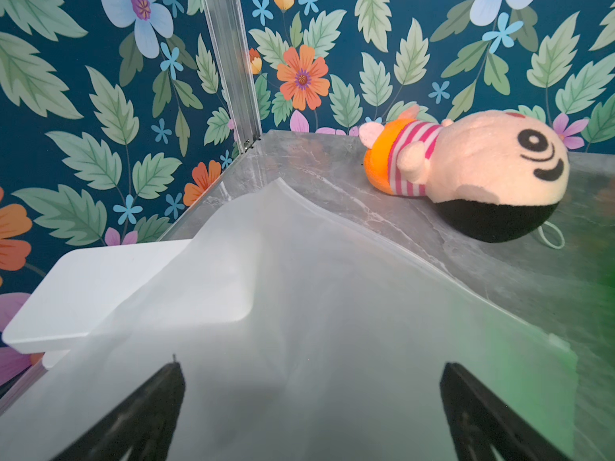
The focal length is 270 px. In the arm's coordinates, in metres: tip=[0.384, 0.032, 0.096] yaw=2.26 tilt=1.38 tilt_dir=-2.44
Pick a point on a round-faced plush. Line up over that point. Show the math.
Round-faced plush: at (487, 165)
Where the gripper would land: (323, 450)
Error right in the picture ~ 0.134 m
Error up in the picture ~ 0.146 m
Picture right, in the arm's axes = (cos(yaw), sin(yaw)) = (cos(2.26), sin(2.26)) = (-0.636, 0.772)
Picture up, in the arm's axes = (-sin(yaw), cos(yaw)) = (-0.772, -0.636)
Move = error right * picture right + error up * picture up = 0.134 * (-0.636, 0.772) + 0.146 * (-0.772, -0.636) = (-0.198, 0.011) m
Target = tip + move = (0.384, 0.032) + (-0.198, 0.011) = (0.186, 0.043) m
Distance to move = sqrt((-0.198)**2 + 0.011**2) = 0.198 m
Lined up before moving (within 0.02 m)? 0.198 >= 0.02, so no
